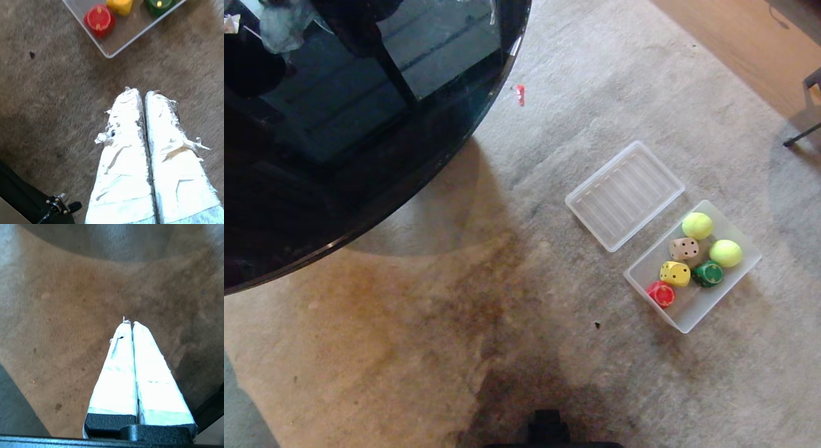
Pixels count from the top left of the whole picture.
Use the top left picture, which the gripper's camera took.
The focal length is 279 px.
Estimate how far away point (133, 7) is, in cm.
58.0
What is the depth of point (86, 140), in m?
0.615
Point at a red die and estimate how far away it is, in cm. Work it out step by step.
Position in the image: (99, 20)
Opposite edges: (90, 29), (111, 12)
Apparent span = √((111 − 90)² + (29 − 12)²) = 27 px
Real span ≈ 5.3 cm
Distance from the camera = focal length × real span / apparent span = 279 × 5.3 / 27 = 54.8 cm
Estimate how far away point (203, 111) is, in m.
0.607
